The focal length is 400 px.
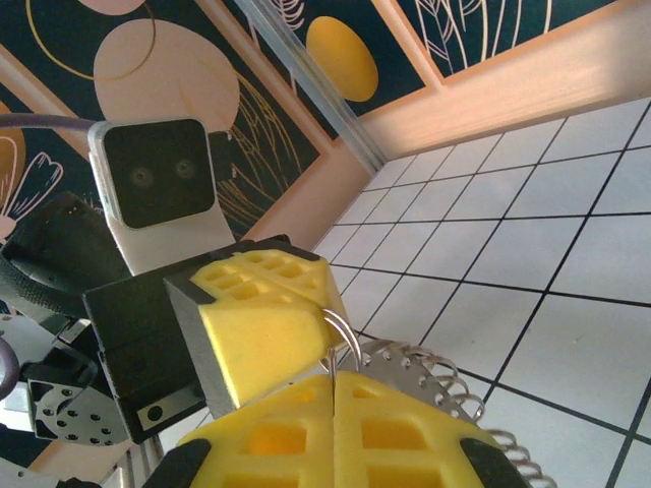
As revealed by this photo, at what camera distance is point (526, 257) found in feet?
1.359

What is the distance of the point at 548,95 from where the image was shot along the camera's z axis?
57.0 centimetres

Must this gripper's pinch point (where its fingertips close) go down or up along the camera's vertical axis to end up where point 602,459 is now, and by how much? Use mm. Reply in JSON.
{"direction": "down", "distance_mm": 98}

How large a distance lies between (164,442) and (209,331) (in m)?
0.632

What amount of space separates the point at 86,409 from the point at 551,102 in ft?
2.151

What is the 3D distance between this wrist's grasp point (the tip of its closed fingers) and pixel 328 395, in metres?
0.016

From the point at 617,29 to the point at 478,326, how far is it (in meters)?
0.387

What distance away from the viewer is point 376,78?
76.3 centimetres

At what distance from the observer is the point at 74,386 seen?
0.237 meters

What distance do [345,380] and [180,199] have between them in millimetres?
118

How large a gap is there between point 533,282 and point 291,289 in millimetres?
334

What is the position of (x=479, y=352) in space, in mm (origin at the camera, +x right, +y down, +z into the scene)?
(142, 96, 369)

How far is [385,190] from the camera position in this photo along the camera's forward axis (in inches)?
31.05

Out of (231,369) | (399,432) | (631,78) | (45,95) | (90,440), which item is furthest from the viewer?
(45,95)

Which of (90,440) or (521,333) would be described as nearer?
(90,440)

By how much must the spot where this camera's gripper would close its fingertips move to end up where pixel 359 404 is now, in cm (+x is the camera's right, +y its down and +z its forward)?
(0.4, -0.5, -1.9)

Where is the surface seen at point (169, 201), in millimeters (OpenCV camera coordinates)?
(-65, -19, 167)

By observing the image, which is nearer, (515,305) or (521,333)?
(521,333)

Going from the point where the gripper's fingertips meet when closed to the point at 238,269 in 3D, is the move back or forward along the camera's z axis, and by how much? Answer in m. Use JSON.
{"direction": "forward", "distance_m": 0.055}

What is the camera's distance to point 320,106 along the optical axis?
0.875m

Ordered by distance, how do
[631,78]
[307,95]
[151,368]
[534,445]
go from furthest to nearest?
[307,95]
[631,78]
[534,445]
[151,368]

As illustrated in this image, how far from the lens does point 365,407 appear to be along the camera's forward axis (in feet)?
0.241

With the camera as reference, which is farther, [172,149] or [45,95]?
[45,95]

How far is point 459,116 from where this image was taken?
0.704 m

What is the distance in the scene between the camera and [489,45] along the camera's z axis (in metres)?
0.572

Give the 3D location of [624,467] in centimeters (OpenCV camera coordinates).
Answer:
(18.0, 13.2, 24.0)

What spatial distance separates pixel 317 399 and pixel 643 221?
0.400m
